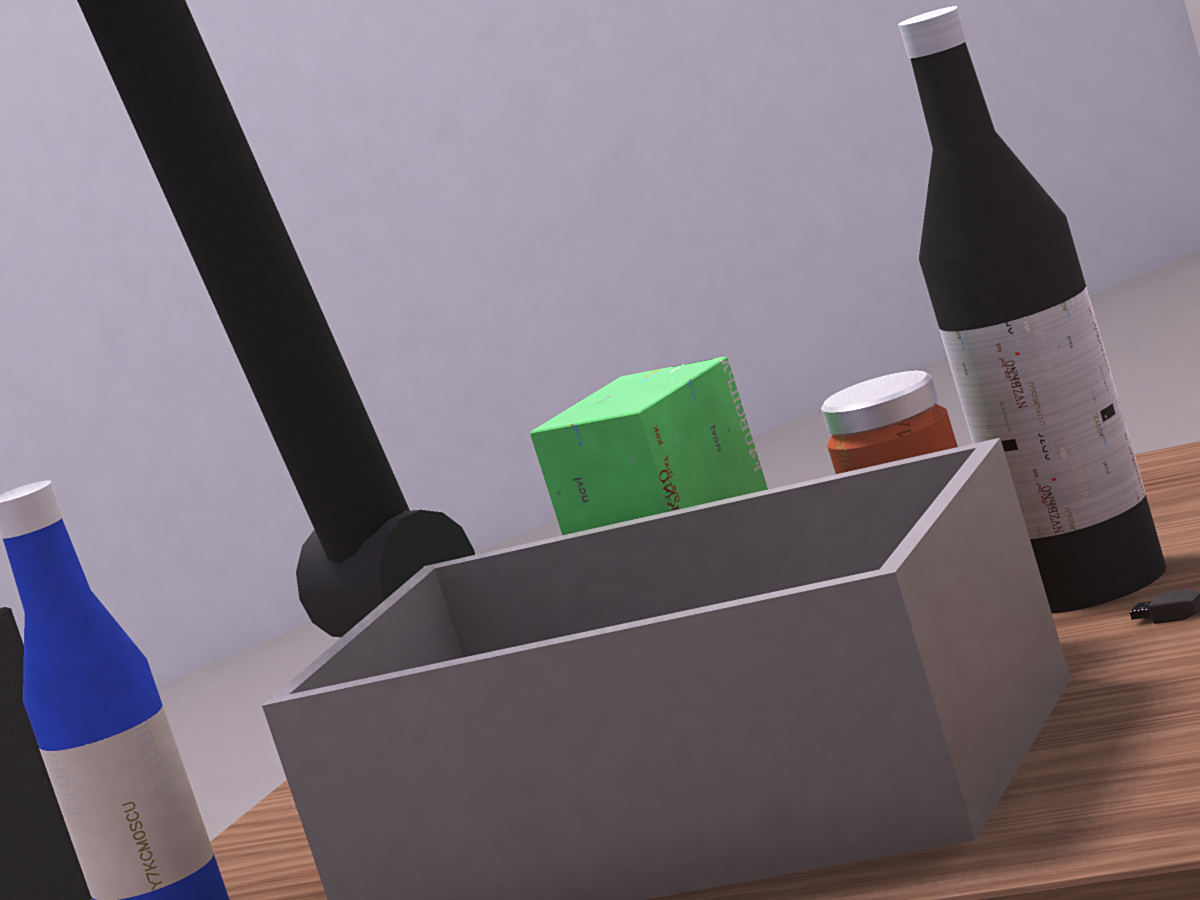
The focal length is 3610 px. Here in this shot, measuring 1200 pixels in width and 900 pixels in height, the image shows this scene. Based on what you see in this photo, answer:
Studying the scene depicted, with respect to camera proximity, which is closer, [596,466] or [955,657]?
[955,657]

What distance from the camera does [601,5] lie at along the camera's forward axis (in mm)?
5488

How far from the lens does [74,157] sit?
5122mm

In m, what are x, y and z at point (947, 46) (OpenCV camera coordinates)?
(0.170, -0.197, 1.763)

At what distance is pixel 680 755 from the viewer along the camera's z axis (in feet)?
5.046

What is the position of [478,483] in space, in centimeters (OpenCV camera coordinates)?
(-18.2, 5.0, 542.3)

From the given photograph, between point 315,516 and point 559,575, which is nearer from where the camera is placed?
point 559,575

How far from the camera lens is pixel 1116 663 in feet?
5.540

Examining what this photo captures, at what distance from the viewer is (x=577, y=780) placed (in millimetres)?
1557

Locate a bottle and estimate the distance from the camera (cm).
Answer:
(101, 723), 164.8 cm

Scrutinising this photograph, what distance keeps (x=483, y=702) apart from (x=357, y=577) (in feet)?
1.061

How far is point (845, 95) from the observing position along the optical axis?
5.686 meters

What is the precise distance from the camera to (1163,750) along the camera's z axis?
1.544 m

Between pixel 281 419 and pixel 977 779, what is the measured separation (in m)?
0.491

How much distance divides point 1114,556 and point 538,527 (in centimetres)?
369.4

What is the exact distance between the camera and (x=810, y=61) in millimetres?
5656

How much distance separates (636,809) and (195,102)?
474 mm

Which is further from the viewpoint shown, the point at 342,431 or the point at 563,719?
the point at 342,431
